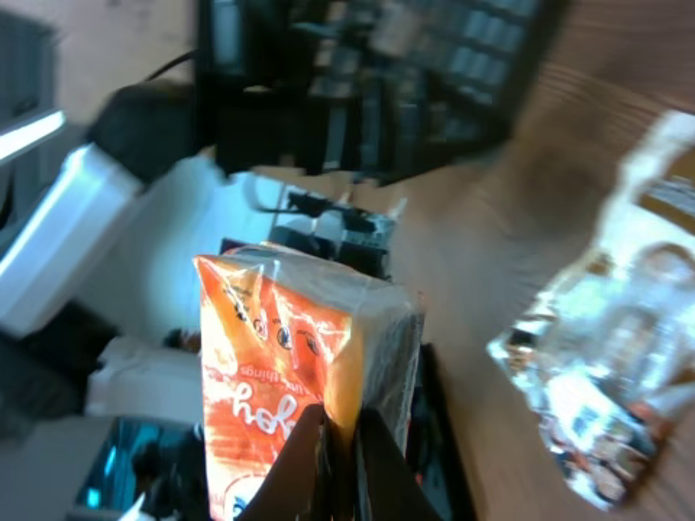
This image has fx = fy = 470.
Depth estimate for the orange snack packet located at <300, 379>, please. 10.5 cm
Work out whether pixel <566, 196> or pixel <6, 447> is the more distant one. Pixel <6, 447>
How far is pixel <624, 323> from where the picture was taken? 27.6 cm
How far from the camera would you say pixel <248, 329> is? 11.2 cm
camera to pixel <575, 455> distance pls 28.5 cm
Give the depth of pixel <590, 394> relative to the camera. 28.2 cm
